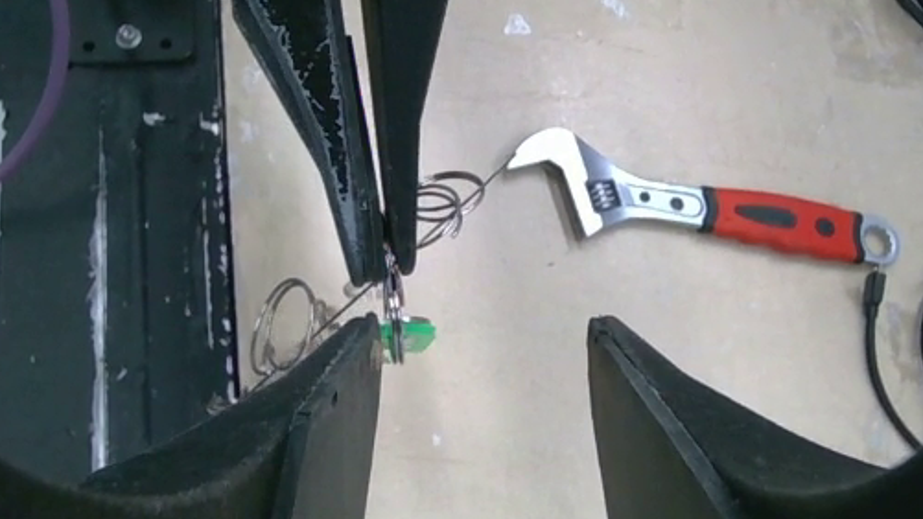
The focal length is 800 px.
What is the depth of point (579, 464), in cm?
43.0
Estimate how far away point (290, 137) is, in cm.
45.6
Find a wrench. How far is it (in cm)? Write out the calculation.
Position in the image: (815, 229)
Edge pixels: (507, 163), (860, 263)
Size in the image = sqrt((860 - 507)^2 + (263 - 163)^2) = 367 px
Real size: about 23.1 cm
Distance from the camera = focal length * real size / size in the image = 800 * 23.1 / 367 = 50.4 cm
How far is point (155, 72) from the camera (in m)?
0.45
